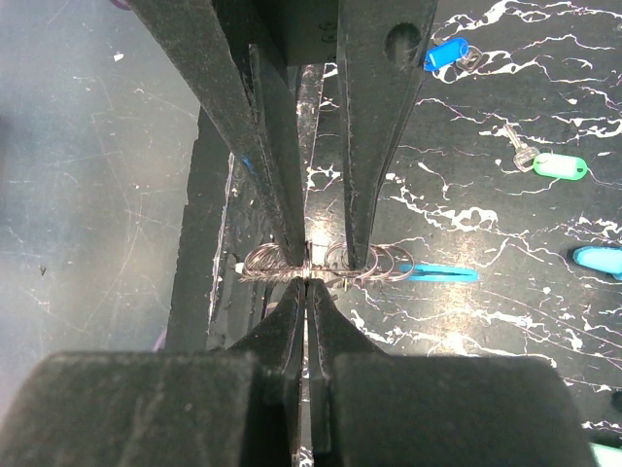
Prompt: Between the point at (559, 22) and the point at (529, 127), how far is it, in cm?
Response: Close to 11.0 cm.

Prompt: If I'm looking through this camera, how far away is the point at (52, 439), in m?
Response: It's about 0.029 m away.

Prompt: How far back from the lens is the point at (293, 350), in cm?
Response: It's roughly 8.0 cm from the lens.

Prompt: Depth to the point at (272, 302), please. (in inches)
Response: I'd estimate 17.5 in.

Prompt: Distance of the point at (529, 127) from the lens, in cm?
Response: 38.3 cm from the camera.

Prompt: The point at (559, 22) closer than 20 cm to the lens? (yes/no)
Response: No

